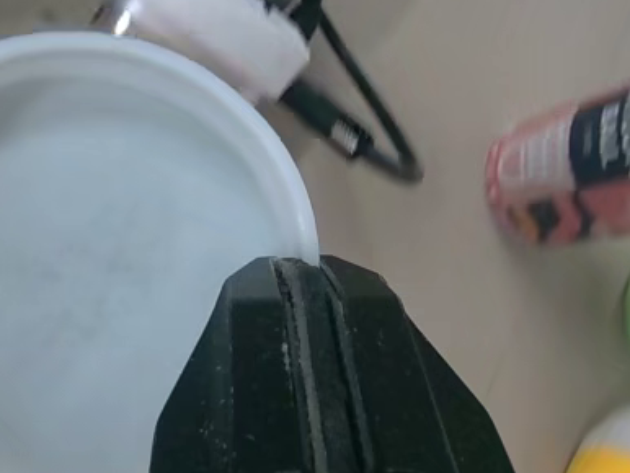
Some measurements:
Question: the surface at (268, 402) or the surface at (229, 43) nearer to camera
Answer: surface at (268, 402)

Question: the surface at (25, 114) or the surface at (536, 178) nearer to camera
Answer: surface at (25, 114)

Question: the surface at (588, 155) or the surface at (508, 238) nearer to camera
Answer: surface at (588, 155)

Question: Give me the range from the camera to the surface at (559, 212). In centimetres, please. Digits only.
Answer: 30.1

Question: Calculate the distance from the surface at (559, 212) to the surface at (588, 155). In centimetres, please. Digits only.
Answer: 3.3

